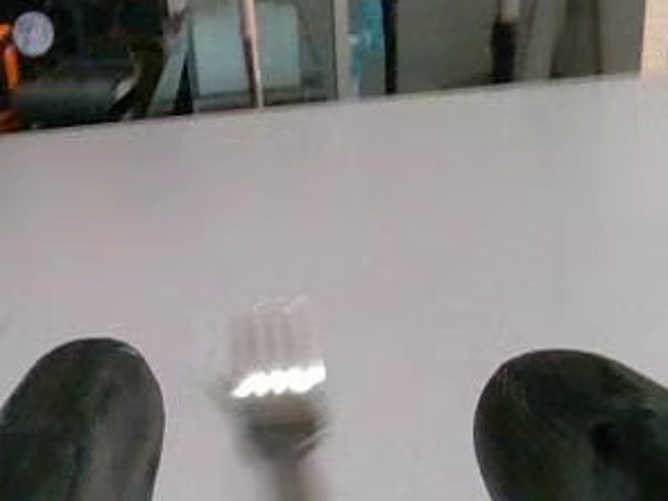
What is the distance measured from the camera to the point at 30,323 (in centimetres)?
37.2

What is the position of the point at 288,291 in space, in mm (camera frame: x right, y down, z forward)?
(-19, 18, 385)

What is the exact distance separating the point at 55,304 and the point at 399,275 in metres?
0.148

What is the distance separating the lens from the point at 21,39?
1032 millimetres

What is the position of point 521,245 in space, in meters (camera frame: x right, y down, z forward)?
(0.084, -0.001, 0.423)

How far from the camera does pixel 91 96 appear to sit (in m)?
0.821

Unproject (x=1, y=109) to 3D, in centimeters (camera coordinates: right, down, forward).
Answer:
(-31.1, -13.1, 84.6)

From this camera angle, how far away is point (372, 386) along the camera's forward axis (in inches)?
11.74

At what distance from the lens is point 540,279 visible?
38.1 cm

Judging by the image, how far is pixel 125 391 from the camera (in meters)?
0.088

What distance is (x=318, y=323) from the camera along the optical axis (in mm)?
348

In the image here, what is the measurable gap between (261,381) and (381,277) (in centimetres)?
10.7

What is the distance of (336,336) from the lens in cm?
33.6

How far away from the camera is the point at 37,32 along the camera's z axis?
1.034 metres
